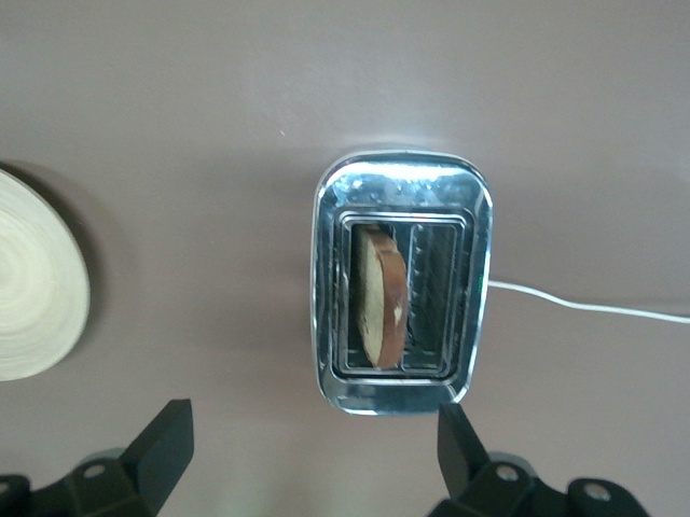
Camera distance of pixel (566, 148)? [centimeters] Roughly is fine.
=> 50 centimeters
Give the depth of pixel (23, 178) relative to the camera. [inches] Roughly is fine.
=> 21 inches
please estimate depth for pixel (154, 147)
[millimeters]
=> 512 millimeters
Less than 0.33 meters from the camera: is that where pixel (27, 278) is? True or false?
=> false
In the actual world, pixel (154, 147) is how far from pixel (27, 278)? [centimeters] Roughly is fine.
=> 25 centimeters
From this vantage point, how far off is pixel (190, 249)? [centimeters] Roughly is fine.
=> 55 centimeters
